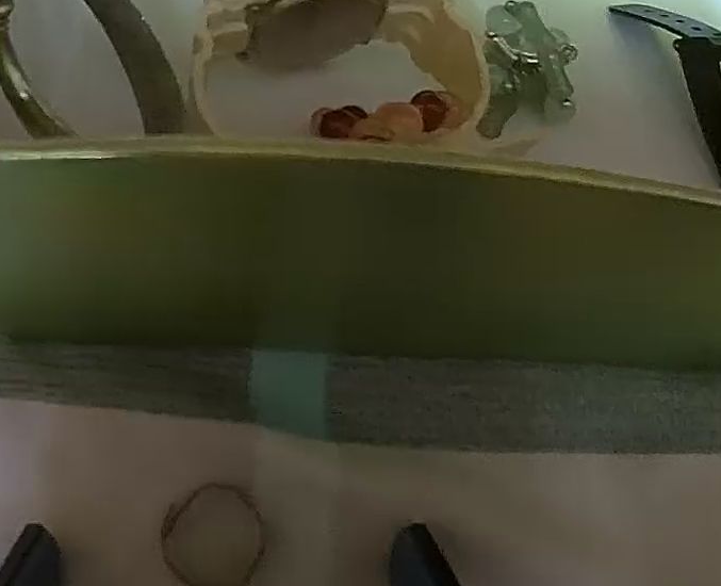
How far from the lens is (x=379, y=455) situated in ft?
0.424

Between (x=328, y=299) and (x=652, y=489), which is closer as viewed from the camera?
(x=328, y=299)

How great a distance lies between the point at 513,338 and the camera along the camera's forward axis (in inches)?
5.01

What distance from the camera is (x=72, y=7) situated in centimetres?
15.5

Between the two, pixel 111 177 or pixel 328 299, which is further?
pixel 328 299

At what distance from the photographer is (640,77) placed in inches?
7.19

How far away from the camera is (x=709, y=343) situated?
0.129 meters

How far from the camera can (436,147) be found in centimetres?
12.9

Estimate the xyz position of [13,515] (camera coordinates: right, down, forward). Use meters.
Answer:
(-0.068, 0.044, 0.111)

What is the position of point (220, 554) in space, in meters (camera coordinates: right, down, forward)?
(-0.026, 0.050, 0.116)

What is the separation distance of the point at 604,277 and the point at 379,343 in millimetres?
49

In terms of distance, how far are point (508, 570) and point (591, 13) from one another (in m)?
0.166

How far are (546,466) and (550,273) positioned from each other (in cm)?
5.6

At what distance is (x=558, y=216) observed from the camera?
0.079 m

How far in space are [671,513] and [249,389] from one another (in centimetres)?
10.1

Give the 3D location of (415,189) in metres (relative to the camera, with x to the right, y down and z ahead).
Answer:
(0.006, -0.012, 0.073)

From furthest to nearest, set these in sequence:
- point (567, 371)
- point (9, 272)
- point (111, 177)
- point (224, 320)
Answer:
1. point (567, 371)
2. point (224, 320)
3. point (9, 272)
4. point (111, 177)

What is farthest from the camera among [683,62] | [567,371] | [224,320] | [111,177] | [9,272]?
[683,62]

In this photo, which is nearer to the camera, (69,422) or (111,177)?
(111,177)

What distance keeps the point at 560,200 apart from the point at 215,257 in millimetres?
47

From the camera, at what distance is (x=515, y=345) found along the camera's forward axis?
131 millimetres

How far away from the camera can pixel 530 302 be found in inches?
4.23

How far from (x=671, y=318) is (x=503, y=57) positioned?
3.32 inches
